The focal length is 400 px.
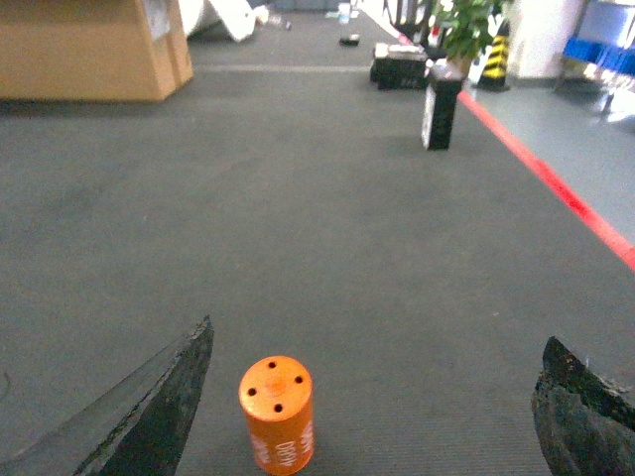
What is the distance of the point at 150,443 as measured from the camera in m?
0.07

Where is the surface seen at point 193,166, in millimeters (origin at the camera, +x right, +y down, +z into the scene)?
(-228, -143, 693)

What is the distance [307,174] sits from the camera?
2.197 ft

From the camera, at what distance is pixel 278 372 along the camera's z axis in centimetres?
25.5

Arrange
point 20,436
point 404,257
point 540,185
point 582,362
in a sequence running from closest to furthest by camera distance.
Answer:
point 582,362
point 20,436
point 404,257
point 540,185

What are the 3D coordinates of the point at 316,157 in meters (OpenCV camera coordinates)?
(-0.016, -0.165, 0.724)

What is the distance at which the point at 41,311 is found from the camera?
1.328 ft

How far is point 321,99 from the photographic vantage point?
1.01 m

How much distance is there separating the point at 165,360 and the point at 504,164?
73.9cm

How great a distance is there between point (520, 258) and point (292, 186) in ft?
1.13

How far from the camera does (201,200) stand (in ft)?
1.95

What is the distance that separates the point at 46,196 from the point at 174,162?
20.1cm

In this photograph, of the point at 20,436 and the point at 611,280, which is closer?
the point at 20,436

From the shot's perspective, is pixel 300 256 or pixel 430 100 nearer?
pixel 300 256

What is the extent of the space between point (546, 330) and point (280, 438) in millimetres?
286

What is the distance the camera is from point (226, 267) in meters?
0.47

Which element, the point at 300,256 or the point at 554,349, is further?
the point at 300,256

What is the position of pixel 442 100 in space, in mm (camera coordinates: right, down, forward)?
(205, -259, 696)

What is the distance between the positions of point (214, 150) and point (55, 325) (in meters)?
0.45

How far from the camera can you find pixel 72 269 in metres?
0.46

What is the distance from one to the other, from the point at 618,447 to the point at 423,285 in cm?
37.7

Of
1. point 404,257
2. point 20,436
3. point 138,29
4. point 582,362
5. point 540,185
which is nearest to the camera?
point 582,362

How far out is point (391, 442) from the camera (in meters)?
0.30
